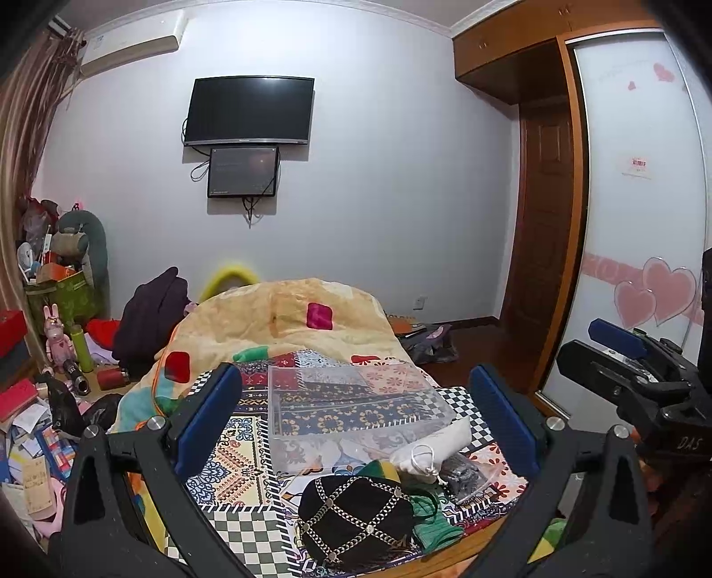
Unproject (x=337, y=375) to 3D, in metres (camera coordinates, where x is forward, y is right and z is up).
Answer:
(0.454, -0.032, -0.152)

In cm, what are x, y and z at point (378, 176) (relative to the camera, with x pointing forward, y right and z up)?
(161.8, 13.7, 69.6)

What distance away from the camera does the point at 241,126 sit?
121.5 cm

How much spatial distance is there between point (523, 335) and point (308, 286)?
185.6 cm

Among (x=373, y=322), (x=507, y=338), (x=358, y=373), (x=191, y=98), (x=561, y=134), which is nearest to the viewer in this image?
(x=358, y=373)

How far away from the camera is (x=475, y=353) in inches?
70.87

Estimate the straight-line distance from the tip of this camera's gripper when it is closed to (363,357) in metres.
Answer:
0.630

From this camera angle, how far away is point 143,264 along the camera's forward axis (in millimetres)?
1301

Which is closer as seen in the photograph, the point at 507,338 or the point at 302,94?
the point at 302,94

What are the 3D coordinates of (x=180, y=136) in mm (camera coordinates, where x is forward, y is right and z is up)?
(1169, -1023, 875)

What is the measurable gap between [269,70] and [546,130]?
2.031 meters

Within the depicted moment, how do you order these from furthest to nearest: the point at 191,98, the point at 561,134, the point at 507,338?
1. the point at 507,338
2. the point at 561,134
3. the point at 191,98

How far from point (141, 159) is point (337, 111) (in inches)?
48.96

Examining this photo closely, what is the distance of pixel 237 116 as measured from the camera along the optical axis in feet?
3.896

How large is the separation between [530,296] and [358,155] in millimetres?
1653

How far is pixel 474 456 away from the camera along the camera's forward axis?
33.9cm

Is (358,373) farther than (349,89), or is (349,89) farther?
(349,89)

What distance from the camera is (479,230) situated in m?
1.977

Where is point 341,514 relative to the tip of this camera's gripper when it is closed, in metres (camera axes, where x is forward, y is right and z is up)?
(0.057, -0.013, -0.175)

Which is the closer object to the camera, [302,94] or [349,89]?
[302,94]

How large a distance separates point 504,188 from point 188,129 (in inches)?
91.49

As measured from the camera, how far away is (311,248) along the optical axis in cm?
163.1

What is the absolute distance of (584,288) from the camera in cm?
94.0

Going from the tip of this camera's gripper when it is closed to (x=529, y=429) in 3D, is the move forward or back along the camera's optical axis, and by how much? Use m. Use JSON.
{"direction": "back", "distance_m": 0.065}

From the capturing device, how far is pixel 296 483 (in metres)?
0.275

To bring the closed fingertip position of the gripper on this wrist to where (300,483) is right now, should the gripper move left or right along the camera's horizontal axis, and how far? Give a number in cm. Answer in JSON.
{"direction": "left", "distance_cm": 7.1}

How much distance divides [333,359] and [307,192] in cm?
113.6
